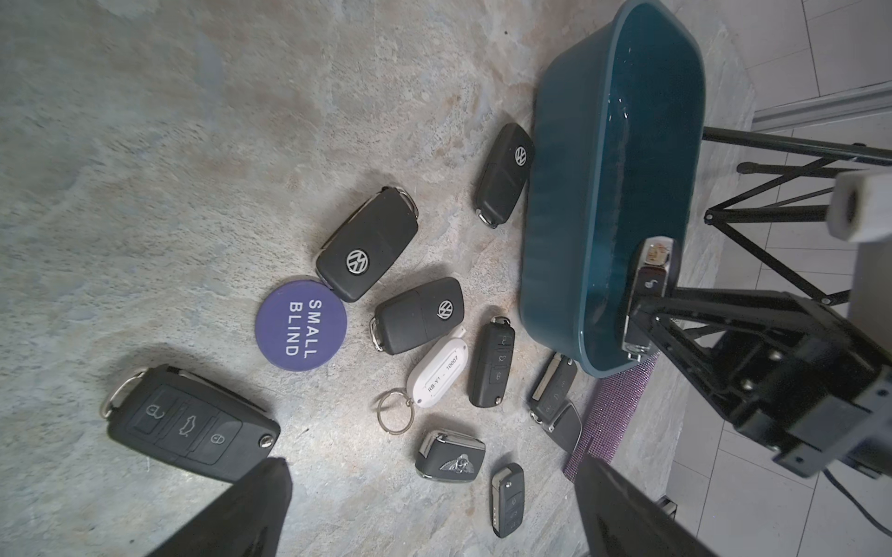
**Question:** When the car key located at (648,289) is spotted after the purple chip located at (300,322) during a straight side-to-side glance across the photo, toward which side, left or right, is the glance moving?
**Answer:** right

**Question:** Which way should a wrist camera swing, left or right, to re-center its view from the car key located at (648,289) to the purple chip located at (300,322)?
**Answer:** left

